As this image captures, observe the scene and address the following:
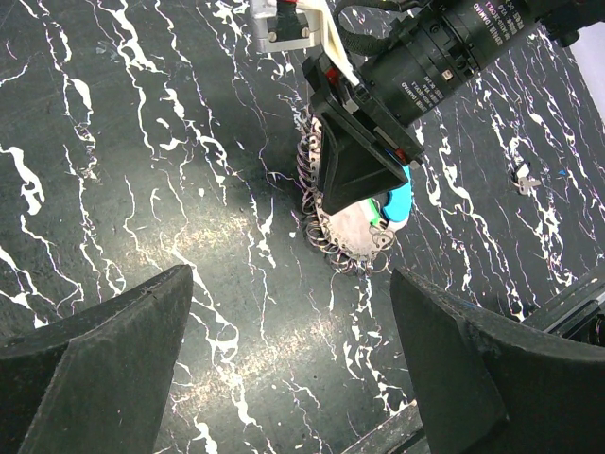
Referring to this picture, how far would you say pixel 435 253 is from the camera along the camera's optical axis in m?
0.413

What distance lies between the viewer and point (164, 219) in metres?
0.303

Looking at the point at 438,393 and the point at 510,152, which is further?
the point at 510,152

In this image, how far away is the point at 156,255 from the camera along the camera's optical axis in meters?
0.295

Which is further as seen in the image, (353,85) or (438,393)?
(353,85)

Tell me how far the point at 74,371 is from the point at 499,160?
54.0 cm

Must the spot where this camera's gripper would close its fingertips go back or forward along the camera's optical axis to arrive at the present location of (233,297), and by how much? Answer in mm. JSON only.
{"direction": "forward", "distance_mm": 163}

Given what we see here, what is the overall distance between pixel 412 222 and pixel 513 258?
16.3cm

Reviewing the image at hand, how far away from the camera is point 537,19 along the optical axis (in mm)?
204

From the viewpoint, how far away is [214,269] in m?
0.311

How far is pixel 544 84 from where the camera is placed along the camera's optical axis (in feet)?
1.890

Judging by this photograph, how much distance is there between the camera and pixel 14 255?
0.257 meters

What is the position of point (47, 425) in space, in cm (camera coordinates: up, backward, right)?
(-3.4, -6.5, -4.4)

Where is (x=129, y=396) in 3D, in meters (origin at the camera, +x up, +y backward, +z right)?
(-0.043, -0.094, -0.043)

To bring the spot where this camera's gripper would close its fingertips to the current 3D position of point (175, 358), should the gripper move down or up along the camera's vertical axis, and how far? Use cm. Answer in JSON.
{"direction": "down", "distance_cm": 2.7}

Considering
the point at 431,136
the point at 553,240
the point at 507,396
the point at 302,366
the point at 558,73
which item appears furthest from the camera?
the point at 558,73

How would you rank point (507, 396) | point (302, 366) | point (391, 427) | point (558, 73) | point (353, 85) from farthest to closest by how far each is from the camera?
1. point (558, 73)
2. point (391, 427)
3. point (302, 366)
4. point (353, 85)
5. point (507, 396)

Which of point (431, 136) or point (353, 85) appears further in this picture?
point (431, 136)

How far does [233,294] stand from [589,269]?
522 millimetres

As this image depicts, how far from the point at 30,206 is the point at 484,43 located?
32.6cm

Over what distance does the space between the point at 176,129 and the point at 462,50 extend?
0.230m

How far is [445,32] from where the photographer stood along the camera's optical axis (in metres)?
0.225

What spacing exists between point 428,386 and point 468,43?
0.683ft

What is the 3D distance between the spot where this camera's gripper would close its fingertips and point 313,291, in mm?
199

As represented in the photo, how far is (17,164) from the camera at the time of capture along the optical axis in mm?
269

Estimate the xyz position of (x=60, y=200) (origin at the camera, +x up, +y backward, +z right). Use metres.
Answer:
(0.022, -0.275, -0.176)

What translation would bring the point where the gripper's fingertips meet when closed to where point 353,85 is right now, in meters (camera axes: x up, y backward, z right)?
(0.111, -0.087, 0.039)
